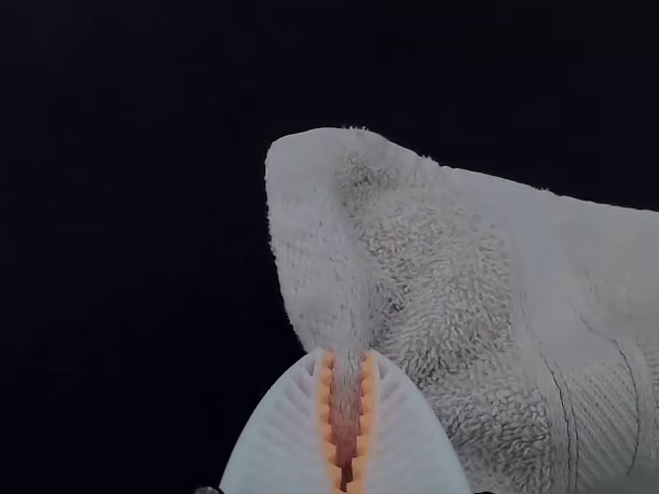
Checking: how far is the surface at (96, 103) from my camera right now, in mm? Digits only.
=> 246
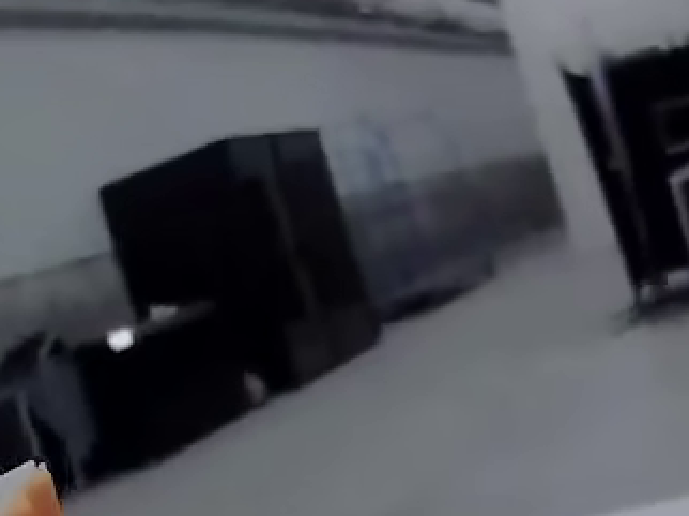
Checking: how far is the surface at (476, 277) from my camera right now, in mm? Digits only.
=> 9956
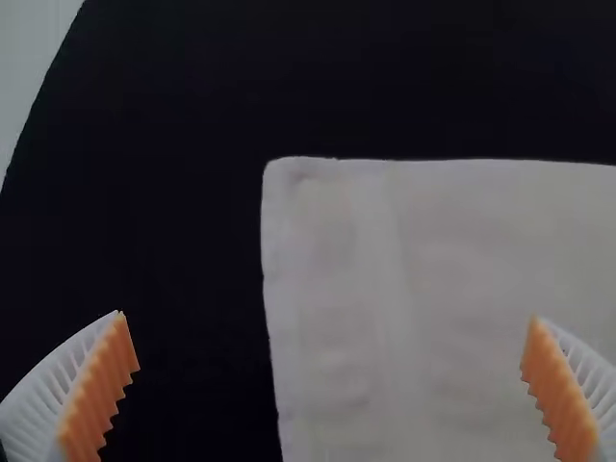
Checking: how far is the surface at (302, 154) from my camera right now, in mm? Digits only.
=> 399
